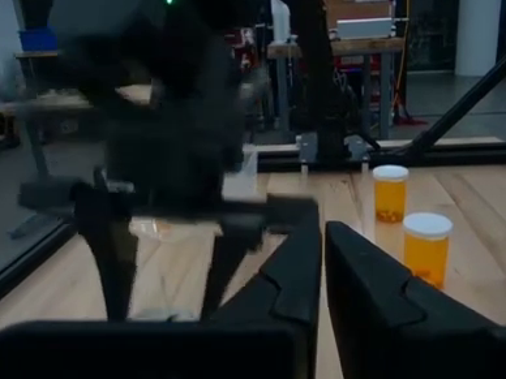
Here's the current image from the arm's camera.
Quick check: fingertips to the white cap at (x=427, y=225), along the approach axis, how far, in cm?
26.4 cm.
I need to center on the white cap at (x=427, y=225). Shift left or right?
Right.
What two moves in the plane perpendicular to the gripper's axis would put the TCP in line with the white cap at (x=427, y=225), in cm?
Right: 12.0 cm, then down: 13.2 cm.
